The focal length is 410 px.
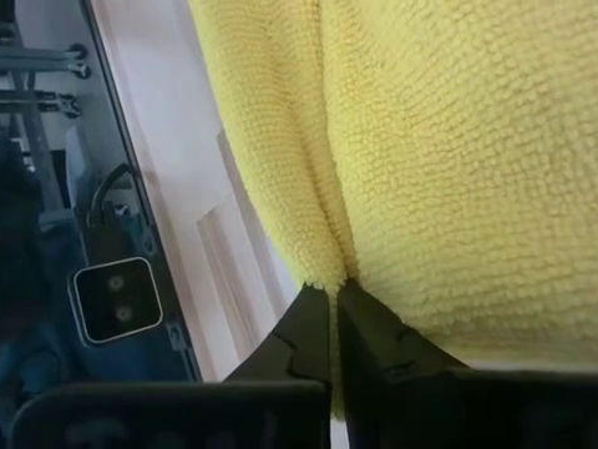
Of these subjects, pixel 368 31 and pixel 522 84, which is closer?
pixel 522 84

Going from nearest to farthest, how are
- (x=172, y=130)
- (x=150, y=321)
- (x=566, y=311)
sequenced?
1. (x=566, y=311)
2. (x=172, y=130)
3. (x=150, y=321)

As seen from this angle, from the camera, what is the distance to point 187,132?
20.3 centimetres

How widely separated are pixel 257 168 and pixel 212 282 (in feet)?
0.380

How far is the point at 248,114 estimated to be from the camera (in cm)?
11.1

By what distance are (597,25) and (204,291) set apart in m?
0.193

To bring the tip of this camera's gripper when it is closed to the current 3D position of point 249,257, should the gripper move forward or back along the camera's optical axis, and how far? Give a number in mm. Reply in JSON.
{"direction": "forward", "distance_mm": 68}

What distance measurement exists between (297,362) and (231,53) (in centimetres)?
8.9

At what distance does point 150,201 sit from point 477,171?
0.714ft

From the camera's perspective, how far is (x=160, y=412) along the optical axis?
35 mm

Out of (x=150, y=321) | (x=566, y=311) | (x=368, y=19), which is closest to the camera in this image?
(x=566, y=311)

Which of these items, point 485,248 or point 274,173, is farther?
point 274,173

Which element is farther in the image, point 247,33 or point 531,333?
point 247,33

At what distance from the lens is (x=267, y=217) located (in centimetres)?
10.8

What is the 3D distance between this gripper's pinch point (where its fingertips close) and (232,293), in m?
0.096

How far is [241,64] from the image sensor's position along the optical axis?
0.372ft

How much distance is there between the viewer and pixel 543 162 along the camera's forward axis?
0.081m

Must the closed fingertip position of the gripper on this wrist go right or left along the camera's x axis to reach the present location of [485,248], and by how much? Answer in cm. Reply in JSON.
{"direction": "right", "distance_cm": 3.4}

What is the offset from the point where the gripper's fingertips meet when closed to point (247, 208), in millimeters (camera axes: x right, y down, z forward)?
(-27, -26, 64)

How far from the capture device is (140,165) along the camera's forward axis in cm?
26.1

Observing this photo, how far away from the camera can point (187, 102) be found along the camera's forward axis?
7.78 inches

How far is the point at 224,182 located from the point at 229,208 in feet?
0.040

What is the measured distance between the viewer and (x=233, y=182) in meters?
0.178

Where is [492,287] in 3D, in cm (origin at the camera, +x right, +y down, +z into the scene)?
(3.9, 1.3, 8.4)

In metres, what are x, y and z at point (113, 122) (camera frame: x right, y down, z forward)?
(-0.134, -0.074, 0.285)

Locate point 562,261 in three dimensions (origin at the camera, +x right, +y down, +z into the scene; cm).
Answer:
(5.0, 0.7, 7.9)

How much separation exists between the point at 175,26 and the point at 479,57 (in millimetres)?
159
